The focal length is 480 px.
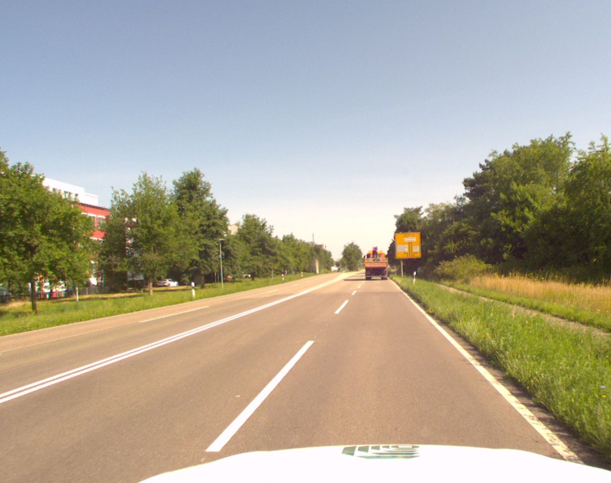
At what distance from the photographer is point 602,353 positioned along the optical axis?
6432mm

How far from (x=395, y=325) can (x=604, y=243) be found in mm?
23156

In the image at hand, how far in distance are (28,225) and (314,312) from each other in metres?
20.7

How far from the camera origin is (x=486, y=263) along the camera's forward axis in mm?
42070

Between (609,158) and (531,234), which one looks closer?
(609,158)

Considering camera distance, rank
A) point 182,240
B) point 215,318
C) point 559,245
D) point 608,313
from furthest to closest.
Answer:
1. point 182,240
2. point 559,245
3. point 215,318
4. point 608,313

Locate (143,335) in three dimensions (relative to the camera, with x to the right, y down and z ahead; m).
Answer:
(-3.90, 2.34, 12.45)

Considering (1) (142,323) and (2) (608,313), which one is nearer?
(2) (608,313)

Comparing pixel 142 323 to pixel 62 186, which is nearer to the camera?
pixel 142 323

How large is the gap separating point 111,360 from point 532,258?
33.2m

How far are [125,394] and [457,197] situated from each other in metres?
68.2

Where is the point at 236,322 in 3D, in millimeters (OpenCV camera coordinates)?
(-1878, 2347, 14089)

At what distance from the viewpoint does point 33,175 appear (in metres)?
31.4

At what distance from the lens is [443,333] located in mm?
10311

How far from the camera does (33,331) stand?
1668 centimetres

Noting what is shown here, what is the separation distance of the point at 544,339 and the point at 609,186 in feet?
87.7

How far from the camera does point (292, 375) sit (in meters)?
6.83

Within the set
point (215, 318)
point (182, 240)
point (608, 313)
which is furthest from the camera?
point (182, 240)

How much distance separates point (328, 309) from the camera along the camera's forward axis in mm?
17856

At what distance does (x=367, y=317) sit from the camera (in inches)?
567

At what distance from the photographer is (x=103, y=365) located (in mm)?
8287

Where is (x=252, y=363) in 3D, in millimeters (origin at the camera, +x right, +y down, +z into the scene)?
(-804, 1971, 7870)

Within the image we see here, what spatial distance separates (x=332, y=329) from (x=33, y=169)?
26.0 meters
